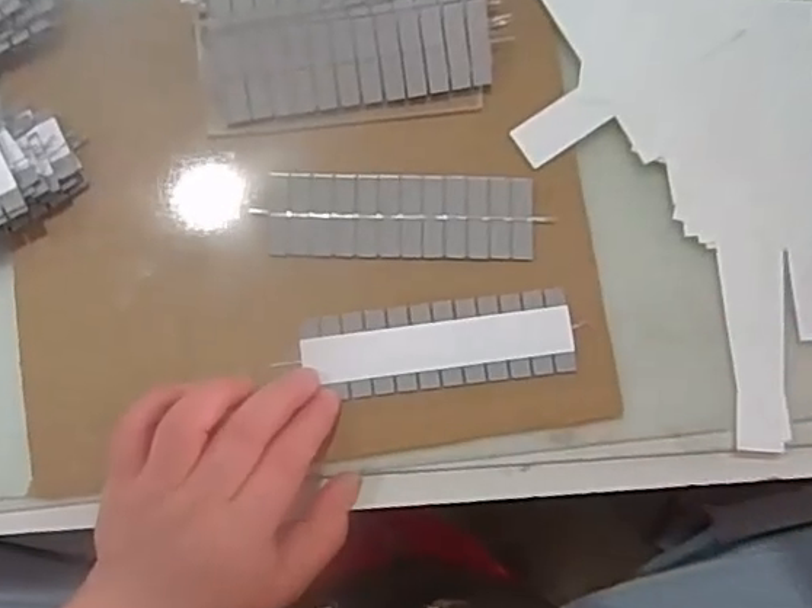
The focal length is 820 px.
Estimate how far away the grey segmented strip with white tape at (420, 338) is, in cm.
38.3
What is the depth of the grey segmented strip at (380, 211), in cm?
38.9
